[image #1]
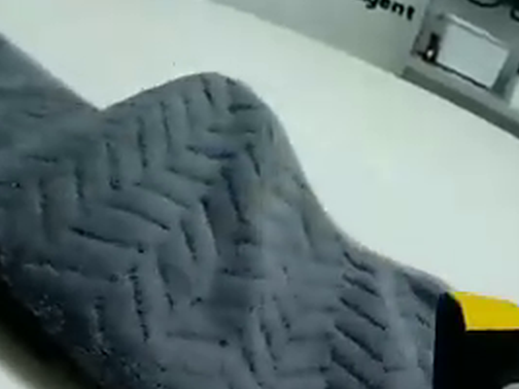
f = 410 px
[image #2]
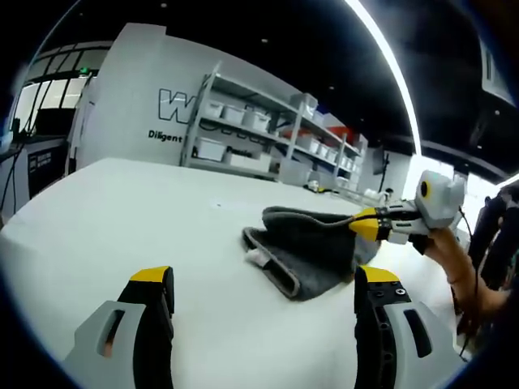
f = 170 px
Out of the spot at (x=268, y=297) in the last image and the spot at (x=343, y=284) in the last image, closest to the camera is the spot at (x=268, y=297) in the last image.
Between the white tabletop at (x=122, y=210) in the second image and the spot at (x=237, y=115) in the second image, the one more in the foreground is the white tabletop at (x=122, y=210) in the second image.
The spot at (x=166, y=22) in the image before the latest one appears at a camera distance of 63.2cm.
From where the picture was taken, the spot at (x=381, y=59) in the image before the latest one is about 243.7cm away.
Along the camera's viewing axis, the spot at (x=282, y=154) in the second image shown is 336.2cm out.
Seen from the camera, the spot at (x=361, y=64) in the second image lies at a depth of 181.1cm.
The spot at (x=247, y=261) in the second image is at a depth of 23.1cm.
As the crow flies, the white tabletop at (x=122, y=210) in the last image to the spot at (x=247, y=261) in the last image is 25.0cm.
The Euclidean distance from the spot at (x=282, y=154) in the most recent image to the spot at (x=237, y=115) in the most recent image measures 143.2cm.
